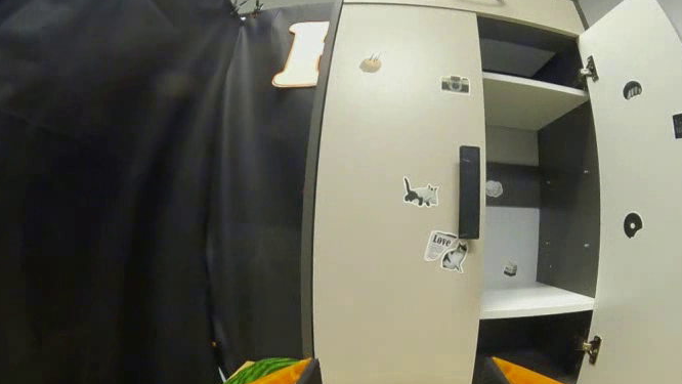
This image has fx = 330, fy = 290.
Relative to the camera, the pale shoe cabinet at 402,22 sits at a depth of 19.5 in.
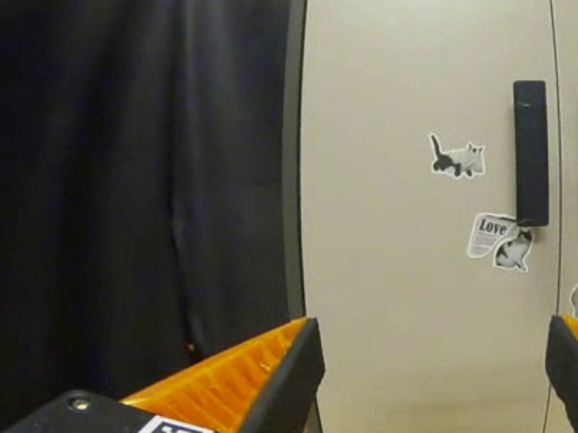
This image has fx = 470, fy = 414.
Relative to the camera, the beige double-door shoe cabinet at 403,288 sits at a depth of 16.7 in.
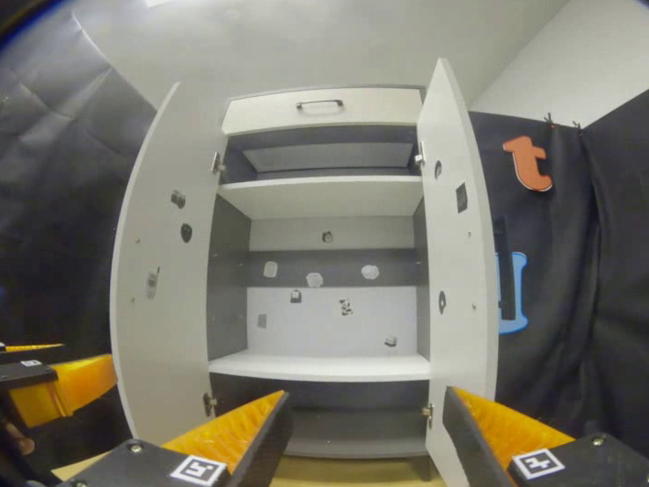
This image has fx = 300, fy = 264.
Relative to the camera, the surface at 287,187 sits at a depth of 26.5 in.
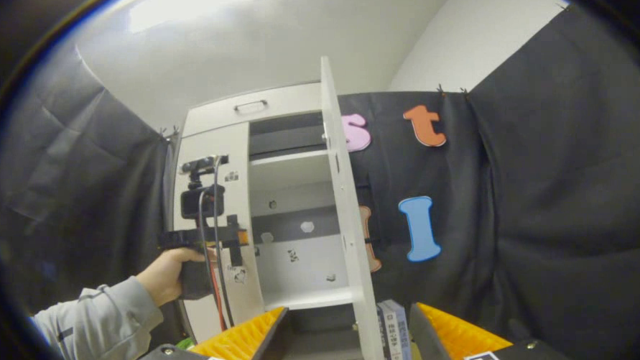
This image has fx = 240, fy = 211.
Relative to the camera, the surface at 497,205 sits at a depth of 35.7 in.
